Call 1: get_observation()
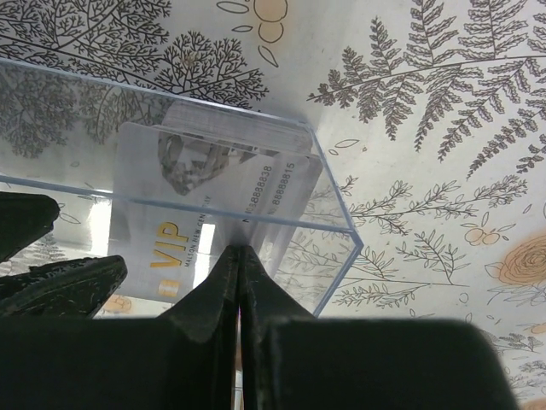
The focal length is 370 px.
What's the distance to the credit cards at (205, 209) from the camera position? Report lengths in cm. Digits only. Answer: 13.3
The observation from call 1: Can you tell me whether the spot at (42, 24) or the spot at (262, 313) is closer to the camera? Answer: spot at (262, 313)
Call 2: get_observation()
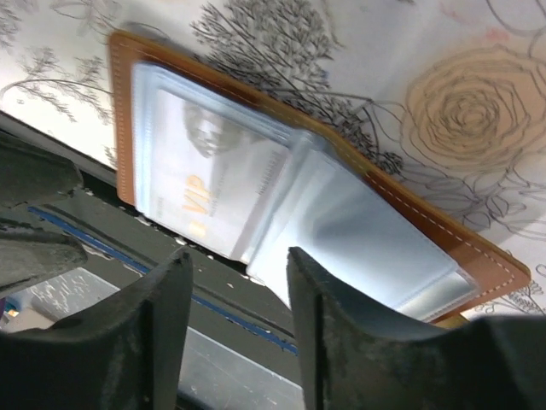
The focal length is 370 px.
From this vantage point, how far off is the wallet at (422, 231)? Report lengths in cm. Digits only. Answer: 13.3
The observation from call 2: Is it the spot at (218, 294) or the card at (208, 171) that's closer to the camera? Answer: card at (208, 171)
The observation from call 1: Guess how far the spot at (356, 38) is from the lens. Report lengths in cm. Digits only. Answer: 12.7
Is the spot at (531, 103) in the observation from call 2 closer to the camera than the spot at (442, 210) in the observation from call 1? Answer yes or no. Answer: yes
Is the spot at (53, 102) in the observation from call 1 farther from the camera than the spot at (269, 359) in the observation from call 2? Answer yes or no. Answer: no
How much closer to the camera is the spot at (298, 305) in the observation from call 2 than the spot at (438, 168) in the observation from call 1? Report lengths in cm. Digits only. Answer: 3.0
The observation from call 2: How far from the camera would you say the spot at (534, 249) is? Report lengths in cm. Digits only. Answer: 13.4
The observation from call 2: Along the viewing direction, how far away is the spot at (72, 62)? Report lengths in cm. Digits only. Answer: 14.9
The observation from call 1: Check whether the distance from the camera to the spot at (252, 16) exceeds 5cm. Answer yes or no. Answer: yes
